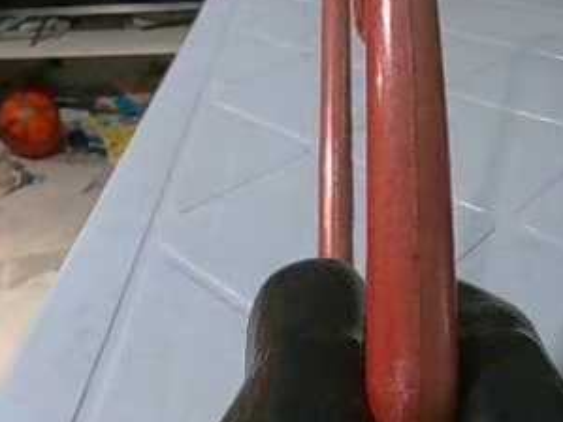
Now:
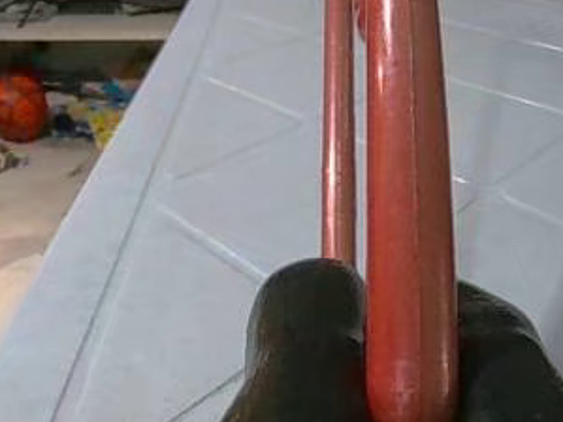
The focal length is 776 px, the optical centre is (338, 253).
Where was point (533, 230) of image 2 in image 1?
[555, 263]
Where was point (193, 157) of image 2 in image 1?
[198, 189]
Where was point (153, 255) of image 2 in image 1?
[156, 300]
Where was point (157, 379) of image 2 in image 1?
out of view
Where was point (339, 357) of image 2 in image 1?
on the gripper
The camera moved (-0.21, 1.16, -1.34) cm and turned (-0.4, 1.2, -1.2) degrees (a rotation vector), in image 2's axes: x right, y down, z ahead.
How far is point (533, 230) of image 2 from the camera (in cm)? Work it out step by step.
In image 1: (555, 263)
Lens distortion: small
Corrected for the turn = (555, 263) rotated by (0.4, -1.2, 1.2) degrees = (537, 262)
Parallax in y = 262 - 230 = 32 px
Pixels from centre = 262 - 253 = 9 px
Depth = (focal length * move down - pixels from centre * move ahead) / parallax = (776 * 1.16 - 9 * (-1.34)) / 32 = (900.16 - (-12.06)) / 32 = 912.22 / 32 = 28.5 cm
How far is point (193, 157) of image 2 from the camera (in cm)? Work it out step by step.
In image 1: (198, 189)
Lens distortion: small
Corrected for the turn = (198, 189) rotated by (0.4, -1.2, 1.2) degrees = (182, 180)
Parallax in y = 180 - 157 = 23 px
Pixels from centre = 180 - 253 = -73 px
Depth = (focal length * move down - pixels from centre * move ahead) / parallax = (776 * 1.16 - (-73) * (-1.34)) / 23 = (900.16 - 97.82) / 23 = 802.34 / 23 = 34.9 cm
